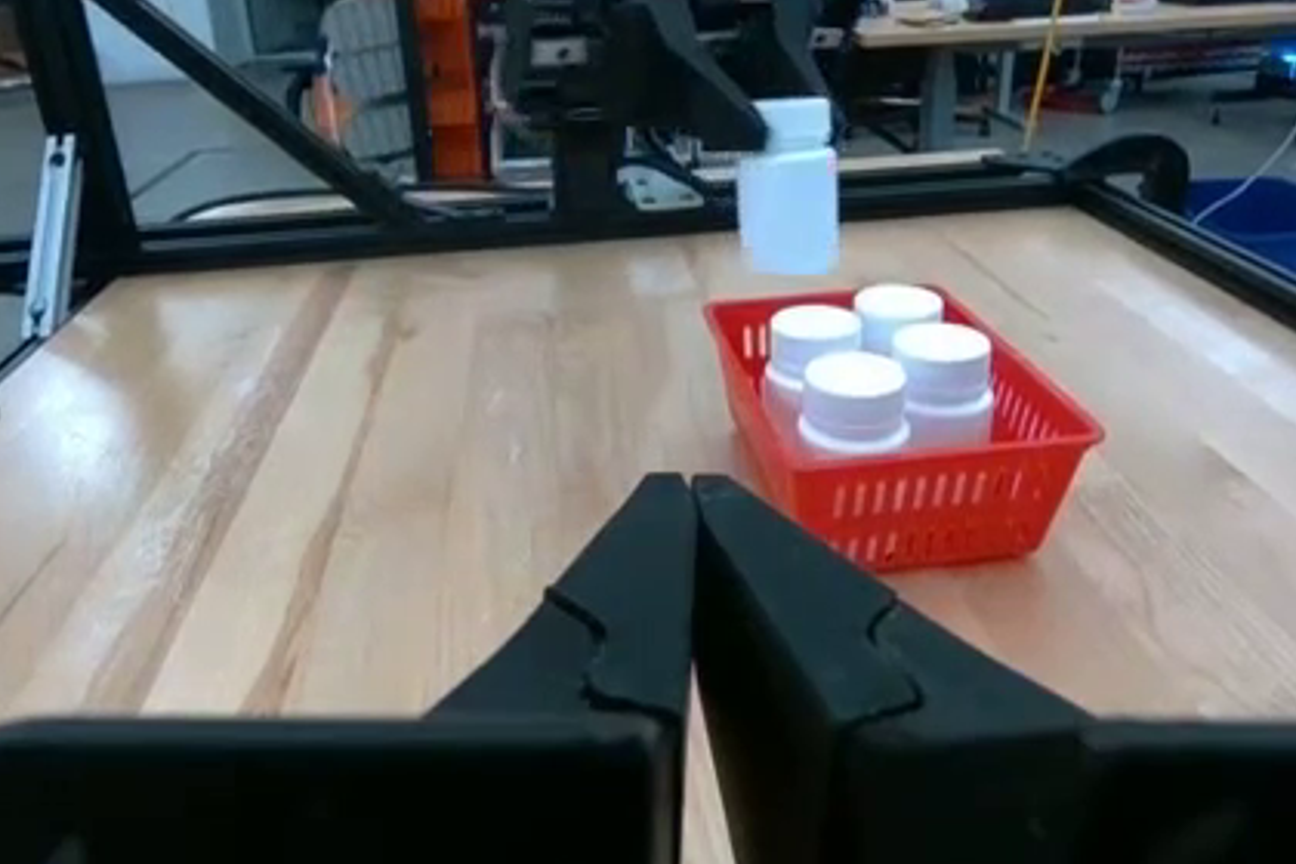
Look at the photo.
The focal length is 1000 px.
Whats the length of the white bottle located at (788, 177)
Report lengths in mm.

69

